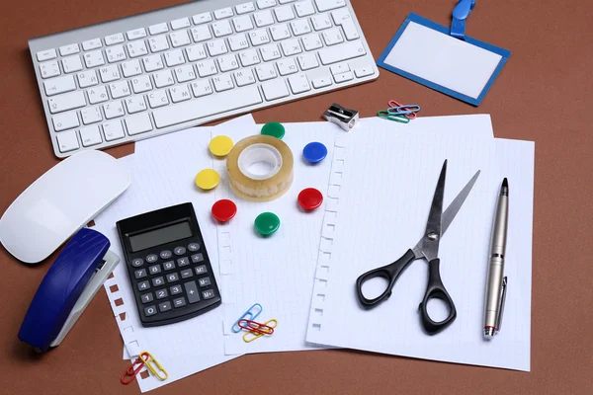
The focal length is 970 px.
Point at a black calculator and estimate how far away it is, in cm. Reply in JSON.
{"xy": [168, 266], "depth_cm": 74.6}
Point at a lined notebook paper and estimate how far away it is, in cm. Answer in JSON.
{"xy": [397, 226], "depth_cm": 77.2}
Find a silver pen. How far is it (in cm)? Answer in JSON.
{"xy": [496, 267], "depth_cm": 74.2}
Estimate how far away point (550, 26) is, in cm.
87.1
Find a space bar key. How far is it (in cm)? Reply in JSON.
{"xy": [207, 107], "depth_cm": 81.9}
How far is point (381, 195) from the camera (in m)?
0.79
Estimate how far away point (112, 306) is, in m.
0.74
